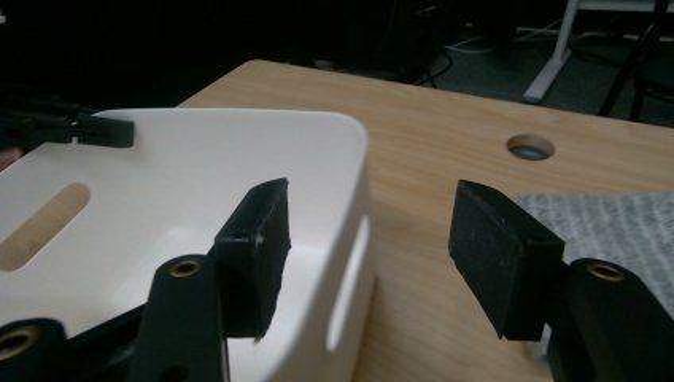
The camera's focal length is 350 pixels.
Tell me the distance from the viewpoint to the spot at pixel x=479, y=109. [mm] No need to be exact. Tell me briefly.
That's 457 millimetres.
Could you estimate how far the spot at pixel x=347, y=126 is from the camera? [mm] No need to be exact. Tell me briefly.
That's 231 millimetres.
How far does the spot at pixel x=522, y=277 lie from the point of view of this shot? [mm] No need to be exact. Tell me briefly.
70 millimetres.
